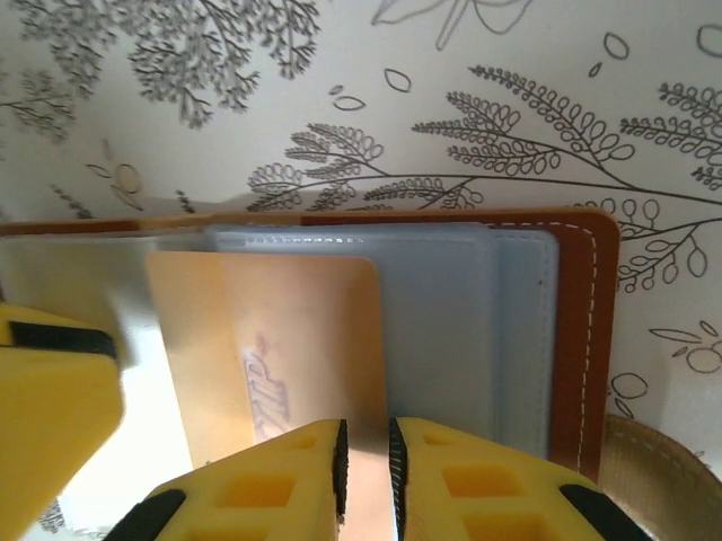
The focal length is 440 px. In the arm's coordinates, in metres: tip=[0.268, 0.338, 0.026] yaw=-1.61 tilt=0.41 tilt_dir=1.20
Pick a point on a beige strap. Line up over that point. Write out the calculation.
Beige strap: at (667, 473)
Spot straight below the gripper: (369, 437)
Gap right in the image ≈ 0.056 m
Gap up in the image ≈ 0.001 m
Image right, in the arm's axes = (cos(yaw), sin(yaw)) = (cos(-1.61), sin(-1.61)) = (-0.039, -0.999)
Image up, in the arm's axes = (-sin(yaw), cos(yaw)) = (0.999, -0.039)
Move = gap right × image right + gap up × image up = 0.056 × (-0.039, -0.999) + 0.001 × (0.999, -0.039) = (-0.001, -0.056) m
Goal = tip + move = (0.268, 0.338) + (-0.001, -0.056) = (0.267, 0.282) m
Distance to move = √((-0.001)² + (-0.056)²) = 0.056 m
Lined up to begin with (within 0.02 m)? 0.056 ≥ 0.02, so no
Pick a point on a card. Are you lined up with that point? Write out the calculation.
Card: at (282, 328)
Spot straight below the gripper: (369, 437)
Gap right in the image ≈ -0.018 m
Gap up in the image ≈ 0.023 m
Image right, in the arm's axes = (cos(yaw), sin(yaw)) = (cos(-1.61), sin(-1.61)) = (-0.039, -0.999)
Image up, in the arm's axes = (-sin(yaw), cos(yaw)) = (0.999, -0.039)
Move = gap right × image right + gap up × image up = -0.018 × (-0.039, -0.999) + 0.023 × (0.999, -0.039) = (0.024, 0.017) m
Goal = tip + move = (0.268, 0.338) + (0.024, 0.017) = (0.292, 0.355) m
Distance to move = √(0.024² + 0.017²) = 0.029 m
Lined up (within 0.02 m)? 0.029 ≥ 0.02, so no
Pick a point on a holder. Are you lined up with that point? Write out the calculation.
Holder: at (587, 338)
Spot straight below the gripper: (369, 437)
Gap right in the image ≈ 0.039 m
Gap up in the image ≈ 0.026 m
Image right, in the arm's axes = (cos(yaw), sin(yaw)) = (cos(-1.61), sin(-1.61)) = (-0.039, -0.999)
Image up, in the arm's axes = (-sin(yaw), cos(yaw)) = (0.999, -0.039)
Move = gap right × image right + gap up × image up = 0.039 × (-0.039, -0.999) + 0.026 × (0.999, -0.039) = (0.024, -0.040) m
Goal = tip + move = (0.268, 0.338) + (0.024, -0.040) = (0.292, 0.298) m
Distance to move = √(0.024² + (-0.040)²) = 0.047 m
Lined up (within 0.02 m)? 0.047 ≥ 0.02, so no
